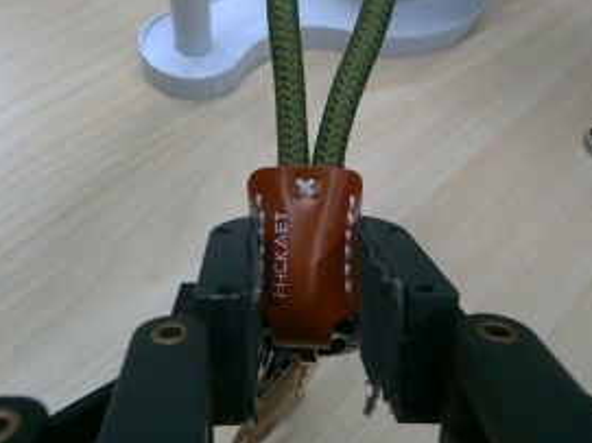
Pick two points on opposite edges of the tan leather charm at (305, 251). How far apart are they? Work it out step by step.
Real size ≈ 3.3 cm
Opposite edges: (305, 166), (305, 345)
Apparent size = 345 − 166 = 179 px
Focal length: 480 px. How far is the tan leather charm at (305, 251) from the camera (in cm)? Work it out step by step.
Depth = focal length × real size ÷ apparent size = 480 × 3.3 ÷ 179 = 8.8 cm
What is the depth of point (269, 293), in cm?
8.9
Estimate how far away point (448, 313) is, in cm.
6.9
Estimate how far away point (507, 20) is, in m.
0.308
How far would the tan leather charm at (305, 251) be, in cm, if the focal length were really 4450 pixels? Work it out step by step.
Depth = focal length × real size ÷ apparent size = 4450 × 3.3 ÷ 179 = 82.0 cm
